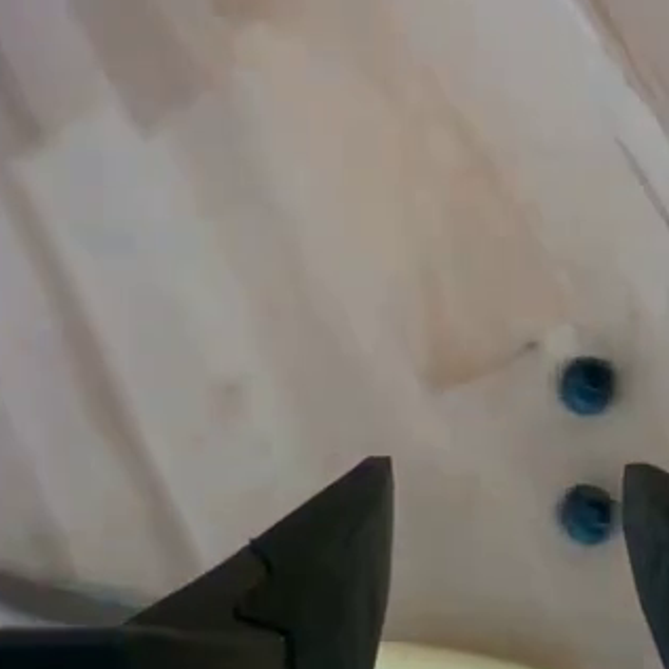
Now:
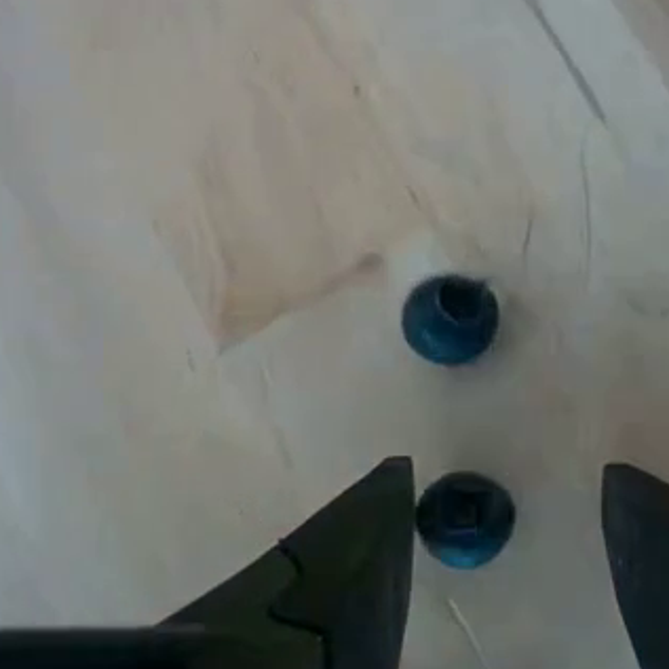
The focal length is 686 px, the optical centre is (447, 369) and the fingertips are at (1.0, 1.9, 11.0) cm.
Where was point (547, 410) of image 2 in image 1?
[646, 445]
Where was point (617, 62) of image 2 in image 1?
out of view
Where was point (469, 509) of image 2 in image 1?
[593, 508]
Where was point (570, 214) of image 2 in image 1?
[664, 317]
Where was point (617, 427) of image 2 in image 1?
out of view
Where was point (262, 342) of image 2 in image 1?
[457, 395]
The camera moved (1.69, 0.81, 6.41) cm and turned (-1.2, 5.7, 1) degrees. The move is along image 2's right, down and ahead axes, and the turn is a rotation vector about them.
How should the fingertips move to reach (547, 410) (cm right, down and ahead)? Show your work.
Match in image 1: (646, 445)
Lens distortion: small
Without the rotation = (646, 445) rotated by (1.2, -5.7, -1) degrees = (575, 426)
Disparity in x = 575 - 547 = 28 px
Pixels from centre = 575 - 447 = 128 px
Depth = (focal length * move right - pixels from centre * move ahead) / disparity = (686 * 1.69 - 128 * 6.41) / 28 = (1159.34 - 820.48) / 28 = 338.86 / 28 = 12.1 cm
Right of the camera = (x - centre x) * depth / focal length = (547 - 447) * 12.1 / 686 = 1.8 cm
Down from the camera = (y - centre y) * depth / focal length = (410 - 369) * 12.1 / 686 = 0.7 cm
From the fingertips = (right, down, depth) - fingertips = (1.8, 0.7, 12.1) - (1.0, 1.9, 11.0) = (0.8, -1.2, 1.1) cm
Between the fingers? maybe
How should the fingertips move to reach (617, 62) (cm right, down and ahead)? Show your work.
Match in image 1: out of view, so can't triangulate
Depth: about 11.4 cm
Right of the camera = (x - centre x) * depth / focal length = (617 - 447) * 11.4 / 686 = 2.8 cm
Down from the camera = (y - centre y) * depth / focal length = (62 - 369) * 11.4 / 686 = -5.1 cm
From the fingertips = (right, down, depth) - fingertips = (2.8, -5.1, 11.4) - (1.0, 1.9, 11.0) = (1.8, -7.0, 0.4) cm
Between the fingers? no
